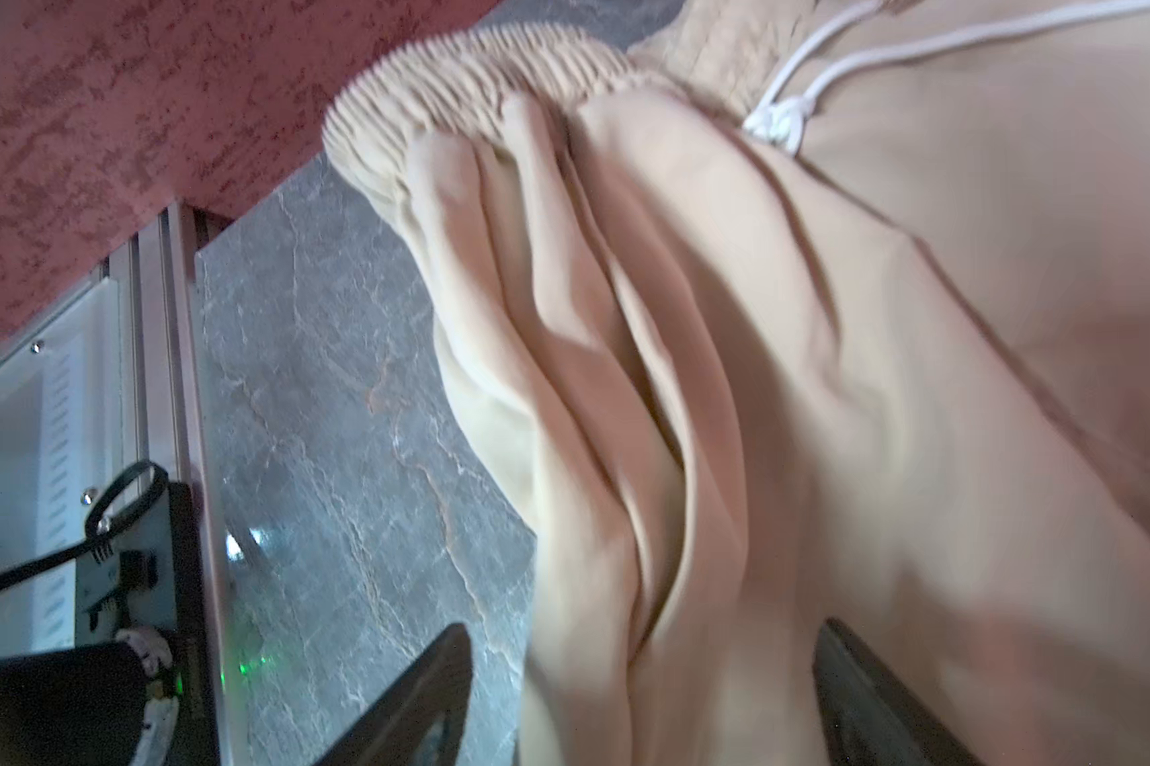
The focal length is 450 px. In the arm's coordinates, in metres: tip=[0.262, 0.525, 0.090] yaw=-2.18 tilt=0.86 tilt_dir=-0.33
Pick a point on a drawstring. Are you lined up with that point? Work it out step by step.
Drawstring: at (776, 121)
Where the gripper would land if it went straight down: (694, 618)
Offset right in the picture ≈ 0.046 m
Offset up in the picture ≈ 0.156 m
Picture right, in the arm's axes = (cos(yaw), sin(yaw)) = (cos(-2.18), sin(-2.18)) = (-0.572, -0.820)
Picture up, in the arm's axes = (-sin(yaw), cos(yaw)) = (0.820, -0.572)
Move = offset right · picture right + offset up · picture up = 0.046 · (-0.572, -0.820) + 0.156 · (0.820, -0.572) = (0.102, -0.127) m
Goal = tip + move = (0.262, 0.525) + (0.102, -0.127) = (0.364, 0.398) m
Length of the move = √(0.102² + (-0.127)²) = 0.163 m
Lined up (within 0.02 m)? 0.163 ≥ 0.02, so no
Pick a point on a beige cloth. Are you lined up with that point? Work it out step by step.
Beige cloth: at (861, 457)
Where the gripper would land if it went straight down: (694, 618)
Offset right in the picture ≈ 0.056 m
Offset up in the picture ≈ 0.043 m
Picture right, in the arm's axes = (cos(yaw), sin(yaw)) = (cos(-2.18), sin(-2.18)) = (-0.572, -0.820)
Picture up, in the arm's axes = (-sin(yaw), cos(yaw)) = (0.820, -0.572)
Move = offset right · picture right + offset up · picture up = 0.056 · (-0.572, -0.820) + 0.043 · (0.820, -0.572) = (0.003, -0.071) m
Goal = tip + move = (0.262, 0.525) + (0.003, -0.071) = (0.265, 0.454) m
Length of the move = √(0.003² + (-0.071)²) = 0.071 m
Lined up (within 0.02 m)? 0.071 ≥ 0.02, so no
